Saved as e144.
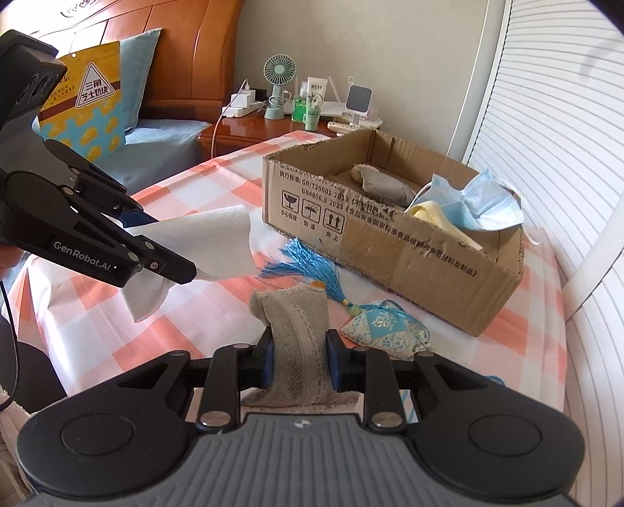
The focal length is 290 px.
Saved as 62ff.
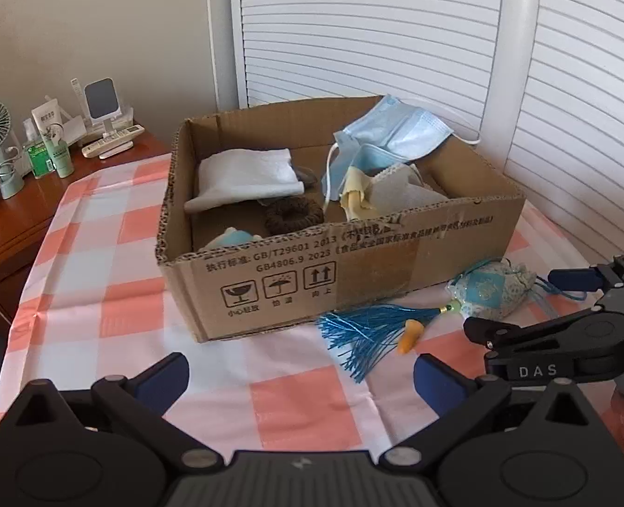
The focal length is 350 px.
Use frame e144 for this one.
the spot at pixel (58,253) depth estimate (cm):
9.7
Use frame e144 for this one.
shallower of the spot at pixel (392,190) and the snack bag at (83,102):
spot at pixel (392,190)
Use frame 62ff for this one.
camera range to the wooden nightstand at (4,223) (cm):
43.9
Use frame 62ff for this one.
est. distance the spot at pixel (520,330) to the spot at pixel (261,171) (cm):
24.5
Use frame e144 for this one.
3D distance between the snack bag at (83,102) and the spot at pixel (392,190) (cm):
72.5
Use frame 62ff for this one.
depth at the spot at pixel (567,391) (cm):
6.9
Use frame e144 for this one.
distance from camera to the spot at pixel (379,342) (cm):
20.4
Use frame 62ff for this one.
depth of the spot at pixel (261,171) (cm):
30.8
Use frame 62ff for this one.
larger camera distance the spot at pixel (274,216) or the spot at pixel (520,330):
spot at pixel (274,216)
